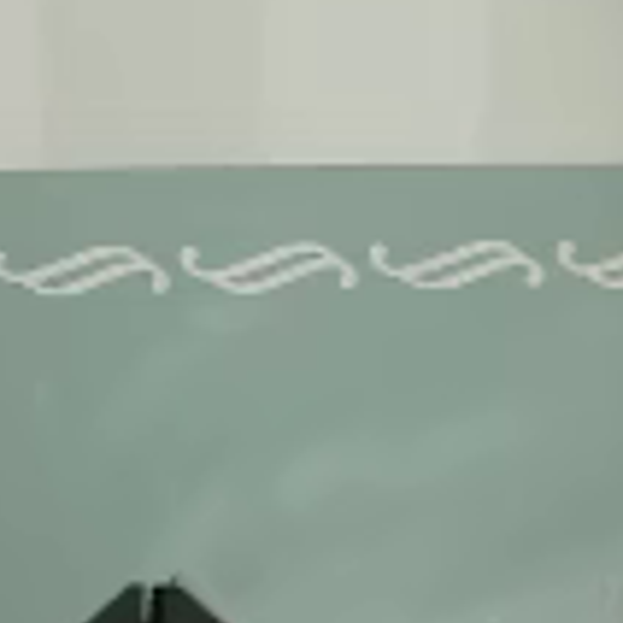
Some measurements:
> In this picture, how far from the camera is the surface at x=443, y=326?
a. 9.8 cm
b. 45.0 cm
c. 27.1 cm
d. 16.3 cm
c.
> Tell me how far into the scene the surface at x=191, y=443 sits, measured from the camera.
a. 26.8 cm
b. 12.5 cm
a.
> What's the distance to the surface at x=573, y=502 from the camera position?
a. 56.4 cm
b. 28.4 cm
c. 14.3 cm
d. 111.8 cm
b.
